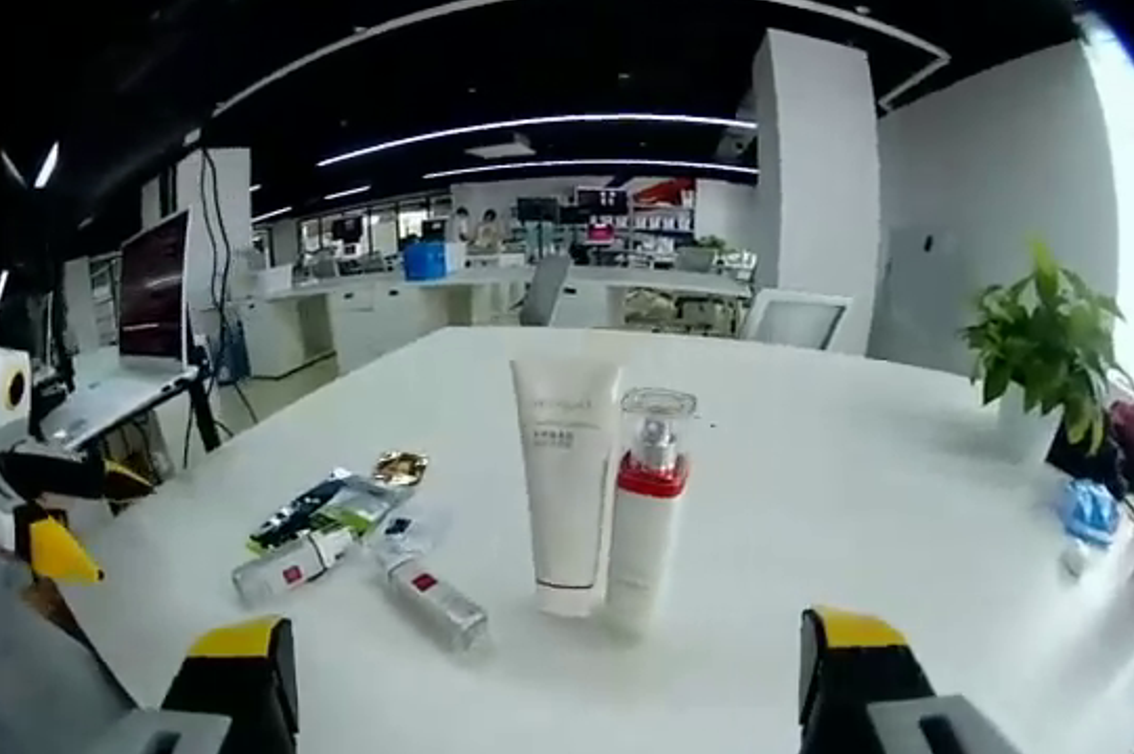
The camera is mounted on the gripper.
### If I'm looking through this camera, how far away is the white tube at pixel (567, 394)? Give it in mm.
It's about 236 millimetres away.

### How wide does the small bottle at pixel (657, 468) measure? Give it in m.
I'd put it at 0.037 metres.

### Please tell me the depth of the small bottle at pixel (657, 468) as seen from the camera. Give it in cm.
Maybe 23.0 centimetres.

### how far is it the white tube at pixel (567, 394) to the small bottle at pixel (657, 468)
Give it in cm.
About 6.2 centimetres.

